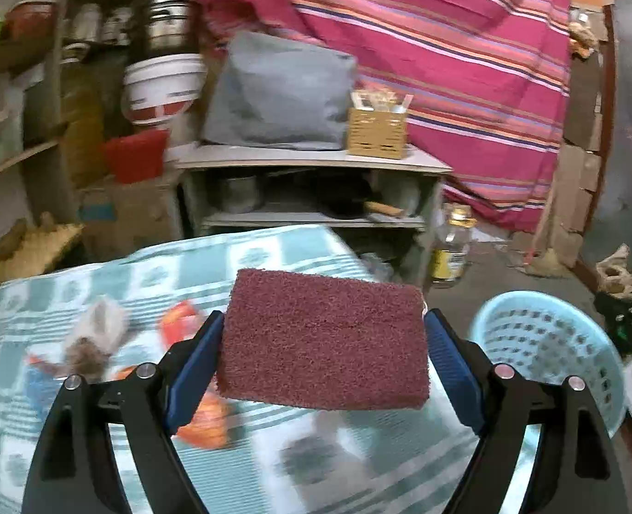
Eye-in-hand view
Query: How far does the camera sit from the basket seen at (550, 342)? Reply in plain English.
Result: The camera is 308 mm from the basket seen at (550, 342).
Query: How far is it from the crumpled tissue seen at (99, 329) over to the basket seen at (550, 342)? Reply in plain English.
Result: 609 mm
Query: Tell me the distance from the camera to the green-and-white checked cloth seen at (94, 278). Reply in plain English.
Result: Roughly 344 mm.
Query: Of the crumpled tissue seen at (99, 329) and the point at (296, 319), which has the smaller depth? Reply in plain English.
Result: Should be the point at (296, 319).
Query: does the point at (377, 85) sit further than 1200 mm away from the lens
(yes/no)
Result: No.
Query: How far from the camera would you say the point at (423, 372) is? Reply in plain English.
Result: It's about 99 mm away.
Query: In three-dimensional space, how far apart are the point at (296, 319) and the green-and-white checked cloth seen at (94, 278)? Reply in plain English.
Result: About 414 mm apart.
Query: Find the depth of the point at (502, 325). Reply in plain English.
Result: Depth: 330 mm.
